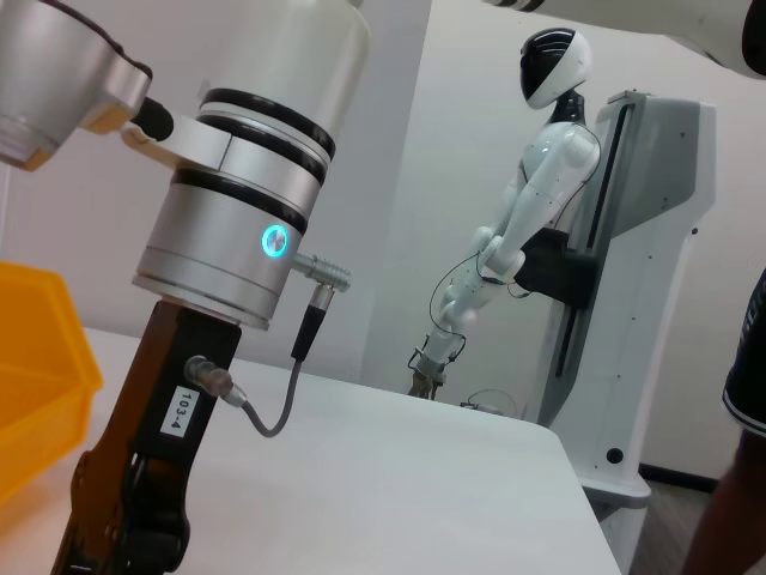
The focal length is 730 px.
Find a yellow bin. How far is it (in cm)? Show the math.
Pixel: (49, 370)
Endpoints: (50, 272), (50, 464)
Span in the image = 464 − 272 = 192 px
Real span ≈ 11.0 cm
Distance = focal length × real span ÷ span in the image = 730 × 11.0 ÷ 192 = 41.8 cm
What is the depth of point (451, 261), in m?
2.74
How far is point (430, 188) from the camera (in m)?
2.70
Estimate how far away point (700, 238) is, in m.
2.79
